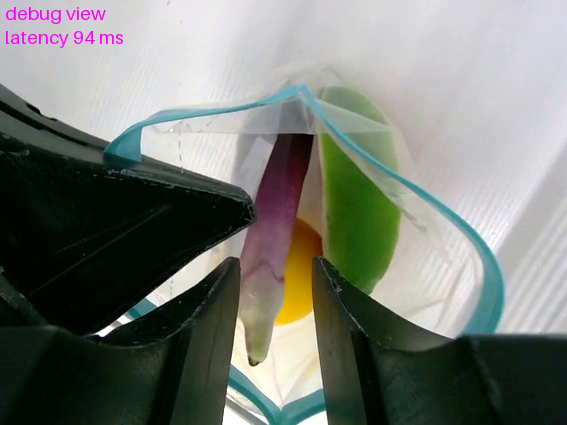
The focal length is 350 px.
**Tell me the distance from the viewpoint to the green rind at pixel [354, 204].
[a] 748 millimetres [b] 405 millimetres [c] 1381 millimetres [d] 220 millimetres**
d

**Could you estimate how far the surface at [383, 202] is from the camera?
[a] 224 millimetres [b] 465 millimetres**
a

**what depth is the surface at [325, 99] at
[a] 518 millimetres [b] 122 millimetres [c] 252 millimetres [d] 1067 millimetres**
c

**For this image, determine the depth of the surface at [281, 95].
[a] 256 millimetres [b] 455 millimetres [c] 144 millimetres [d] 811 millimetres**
a

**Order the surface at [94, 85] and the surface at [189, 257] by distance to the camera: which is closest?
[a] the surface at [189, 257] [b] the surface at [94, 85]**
a

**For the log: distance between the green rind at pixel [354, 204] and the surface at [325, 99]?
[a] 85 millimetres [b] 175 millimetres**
a

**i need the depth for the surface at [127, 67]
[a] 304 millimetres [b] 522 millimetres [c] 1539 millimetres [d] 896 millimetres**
a

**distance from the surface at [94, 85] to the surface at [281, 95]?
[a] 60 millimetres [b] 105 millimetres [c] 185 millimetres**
c

